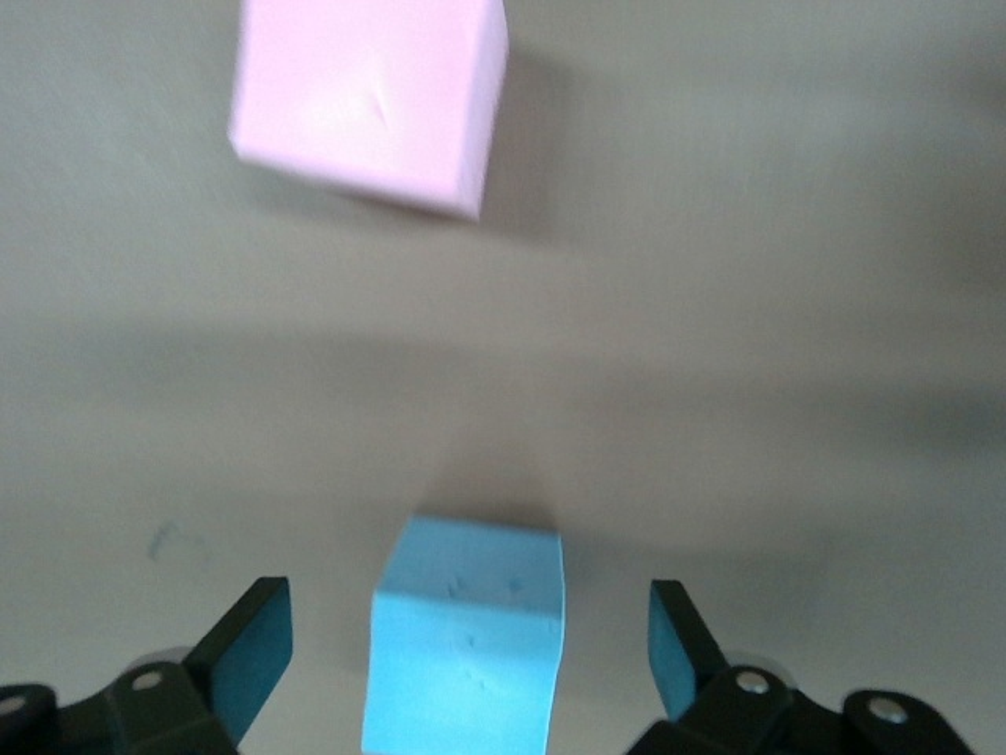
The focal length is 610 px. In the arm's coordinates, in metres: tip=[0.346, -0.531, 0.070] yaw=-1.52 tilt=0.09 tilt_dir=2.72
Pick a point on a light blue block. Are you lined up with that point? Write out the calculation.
Light blue block: at (469, 598)
Going straight down, the gripper lands at: (489, 509)
Gap right in the picture ≈ -0.004 m
Gap up in the picture ≈ -0.010 m
Picture right, in the arm's axes = (cos(yaw), sin(yaw)) = (cos(-1.52), sin(-1.52)) = (0.051, -0.999)
Picture up, in the arm's axes = (-sin(yaw), cos(yaw)) = (0.999, 0.051)
Move = gap right · picture right + gap up · picture up = -0.004 · (0.051, -0.999) + (-0.010) · (0.999, 0.051) = (-0.010, 0.003) m
Goal = tip + move = (0.346, -0.531) + (-0.010, 0.003) = (0.336, -0.528) m
Length of the move = √((-0.010)² + 0.003²) = 0.010 m
Lined up (within 0.02 m)? 0.010 < 0.02, so yes
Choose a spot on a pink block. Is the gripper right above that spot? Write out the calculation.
Pink block: at (368, 98)
Going straight down, the gripper lands at: (489, 509)
Gap right in the picture ≈ -0.024 m
Gap up in the picture ≈ 0.136 m
Picture right, in the arm's axes = (cos(yaw), sin(yaw)) = (cos(-1.52), sin(-1.52)) = (0.051, -0.999)
Picture up, in the arm's axes = (-sin(yaw), cos(yaw)) = (0.999, 0.051)
Move = gap right · picture right + gap up · picture up = -0.024 · (0.051, -0.999) + 0.136 · (0.999, 0.051) = (0.135, 0.031) m
Goal = tip + move = (0.346, -0.531) + (0.135, 0.031) = (0.481, -0.500) m
Length of the move = √(0.135² + 0.031²) = 0.139 m
Lined up (within 0.02 m)? 0.139 ≥ 0.02, so no
